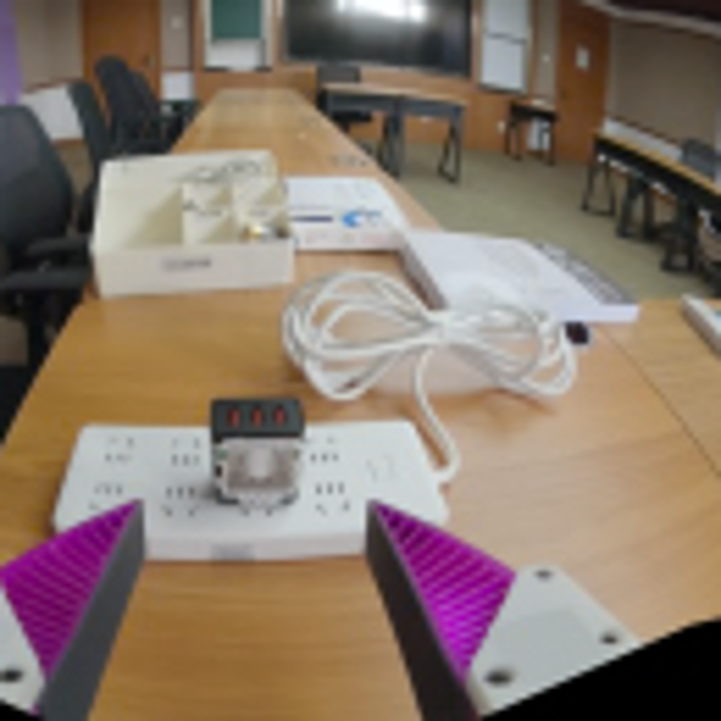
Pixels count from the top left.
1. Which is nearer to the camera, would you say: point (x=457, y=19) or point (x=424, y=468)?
point (x=424, y=468)
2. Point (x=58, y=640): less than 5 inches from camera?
yes
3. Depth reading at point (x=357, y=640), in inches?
approx. 8.6 inches
